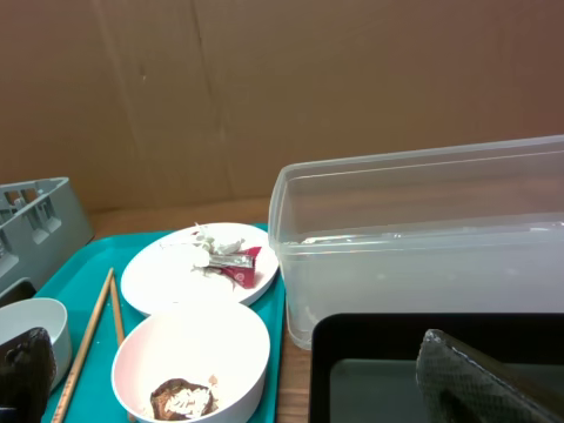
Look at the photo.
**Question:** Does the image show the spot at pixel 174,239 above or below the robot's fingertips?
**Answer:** above

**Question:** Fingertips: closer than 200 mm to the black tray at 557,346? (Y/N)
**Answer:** N

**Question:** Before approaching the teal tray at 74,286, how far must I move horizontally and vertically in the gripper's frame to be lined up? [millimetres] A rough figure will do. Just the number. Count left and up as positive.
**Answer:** 206, -220

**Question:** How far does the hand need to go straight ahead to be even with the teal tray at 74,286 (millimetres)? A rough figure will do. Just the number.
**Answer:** 329

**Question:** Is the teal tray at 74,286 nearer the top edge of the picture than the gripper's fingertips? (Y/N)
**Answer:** Y

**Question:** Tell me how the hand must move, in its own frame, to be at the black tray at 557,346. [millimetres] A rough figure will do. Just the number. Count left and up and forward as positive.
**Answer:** -224, -124, 130

